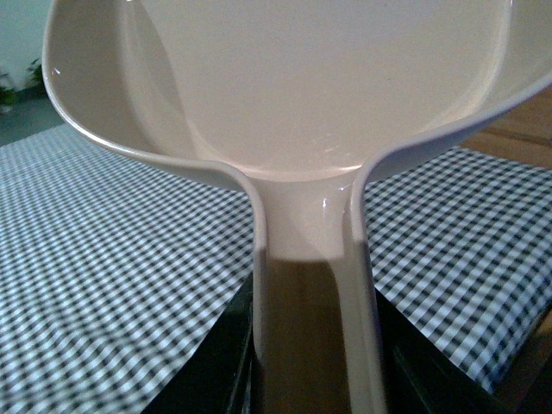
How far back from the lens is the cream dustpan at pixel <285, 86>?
6.7 inches
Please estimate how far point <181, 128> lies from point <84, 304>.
17.5 inches
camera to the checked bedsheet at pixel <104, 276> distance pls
21.9 inches
